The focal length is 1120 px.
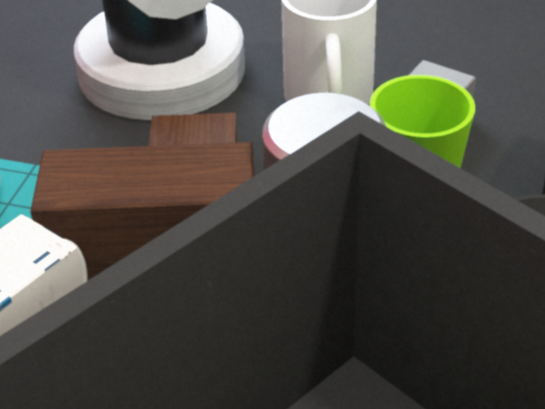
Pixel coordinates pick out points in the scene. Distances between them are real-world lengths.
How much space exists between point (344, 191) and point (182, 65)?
314 millimetres

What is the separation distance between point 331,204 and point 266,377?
4.14 inches

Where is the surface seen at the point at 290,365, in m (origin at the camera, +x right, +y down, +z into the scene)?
(0.010, 0.088, 0.617)

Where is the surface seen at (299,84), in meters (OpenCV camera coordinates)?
(0.020, -0.090, 0.841)

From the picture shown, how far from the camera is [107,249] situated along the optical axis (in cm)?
66.6

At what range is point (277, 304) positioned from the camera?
577 mm

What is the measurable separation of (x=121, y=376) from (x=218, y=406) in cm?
8.8

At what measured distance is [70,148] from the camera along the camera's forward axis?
2.736 ft

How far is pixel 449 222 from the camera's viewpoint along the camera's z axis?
538 millimetres

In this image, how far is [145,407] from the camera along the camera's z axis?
1.761 ft

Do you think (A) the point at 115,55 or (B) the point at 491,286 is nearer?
(B) the point at 491,286

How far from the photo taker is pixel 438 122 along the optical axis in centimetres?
74.7

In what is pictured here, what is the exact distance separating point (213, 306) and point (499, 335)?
141 mm

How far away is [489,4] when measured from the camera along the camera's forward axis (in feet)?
3.180

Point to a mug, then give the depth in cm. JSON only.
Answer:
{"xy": [328, 37], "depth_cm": 79.7}

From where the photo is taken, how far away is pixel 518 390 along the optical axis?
562 millimetres
